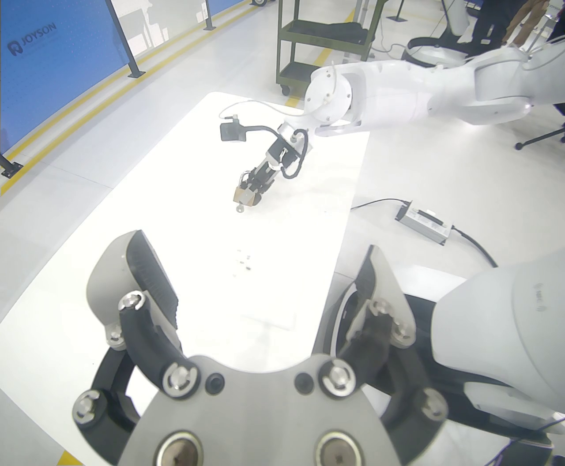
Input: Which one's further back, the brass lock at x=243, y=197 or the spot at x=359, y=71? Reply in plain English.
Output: Of the two, the brass lock at x=243, y=197 and the spot at x=359, y=71, the farther is the brass lock at x=243, y=197.
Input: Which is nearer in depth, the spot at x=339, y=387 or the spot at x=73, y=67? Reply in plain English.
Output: Comparing the spot at x=339, y=387 with the spot at x=73, y=67, the nearer to the camera is the spot at x=339, y=387.
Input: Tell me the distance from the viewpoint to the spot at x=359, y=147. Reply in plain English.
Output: Looking through the camera, the spot at x=359, y=147 is about 0.626 meters away.
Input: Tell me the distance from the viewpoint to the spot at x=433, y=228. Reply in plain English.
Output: From the lens, the spot at x=433, y=228 is about 1.103 meters away.
